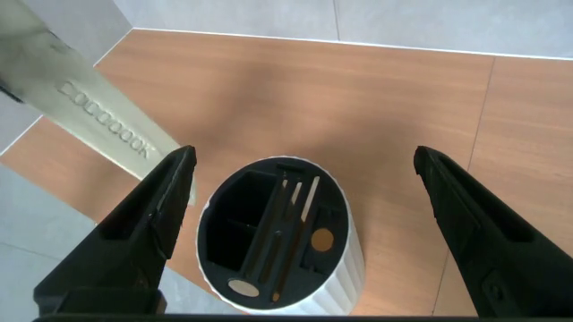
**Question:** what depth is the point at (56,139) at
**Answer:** approximately 84.9 cm

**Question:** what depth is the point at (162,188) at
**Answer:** approximately 9.3 cm

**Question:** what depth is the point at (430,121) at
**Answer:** approximately 50.9 cm

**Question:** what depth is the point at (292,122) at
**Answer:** approximately 60.2 cm

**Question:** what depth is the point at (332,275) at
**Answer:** approximately 23.2 cm

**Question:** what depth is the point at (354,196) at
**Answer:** approximately 47.0 cm

